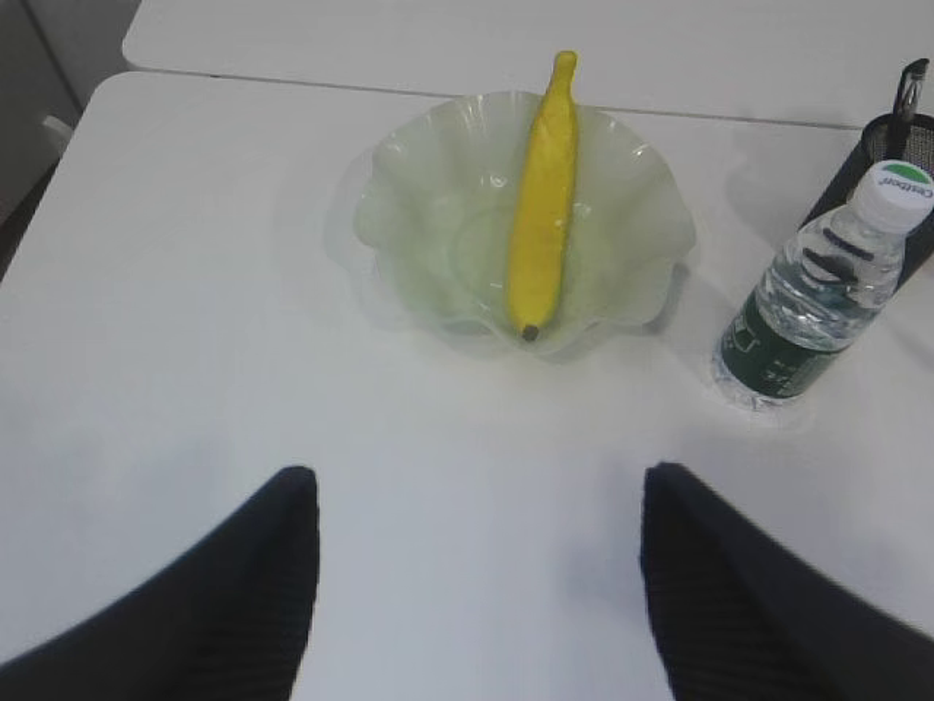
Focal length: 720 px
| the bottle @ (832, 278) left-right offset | 17.6 centimeters right. |
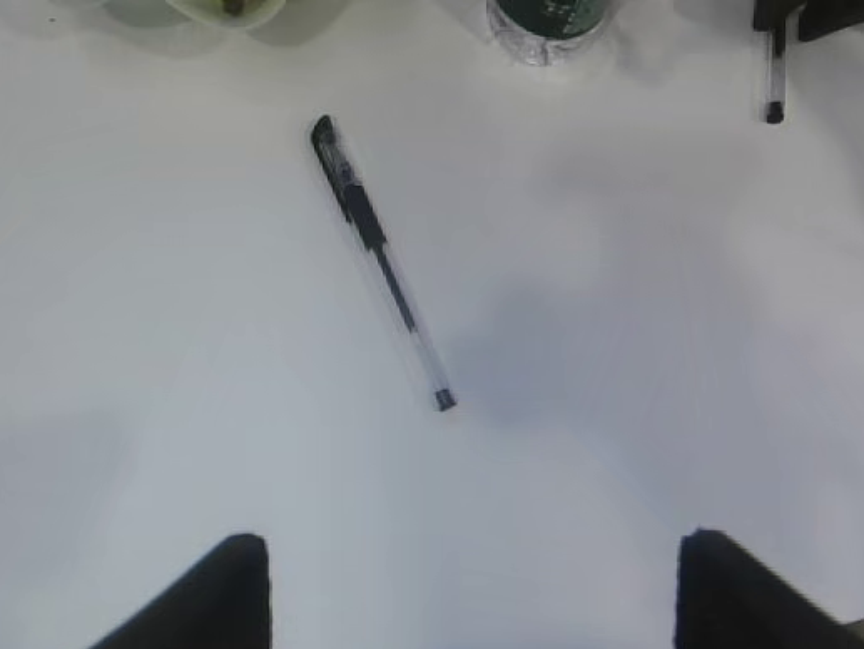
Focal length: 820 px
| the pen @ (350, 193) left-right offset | 5.6 centimeters left. |
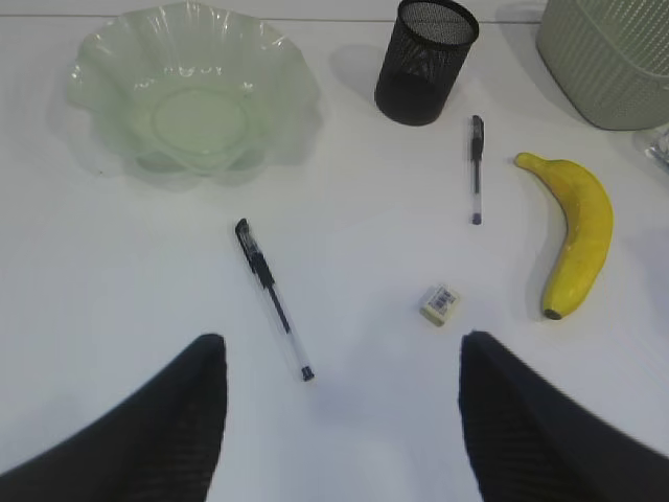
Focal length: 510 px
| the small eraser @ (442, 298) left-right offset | 8.7 centimeters right. |
